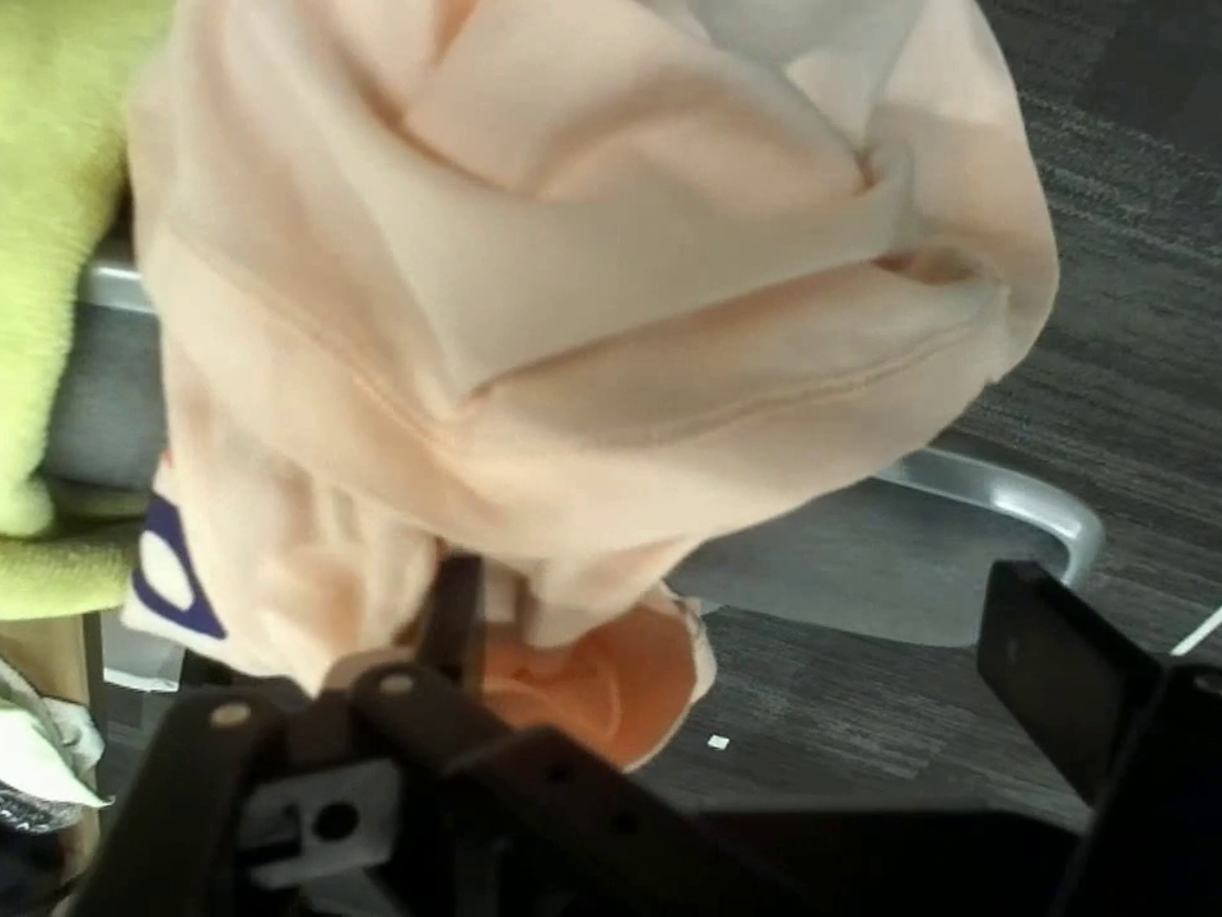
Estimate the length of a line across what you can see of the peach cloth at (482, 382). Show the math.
Physical span ≈ 13.8 cm
Edges: (166, 382), (990, 382)
Span in pixels = 990 - 166 = 824 px
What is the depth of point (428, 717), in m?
0.11
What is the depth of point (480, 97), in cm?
13.3
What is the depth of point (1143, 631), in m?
1.56
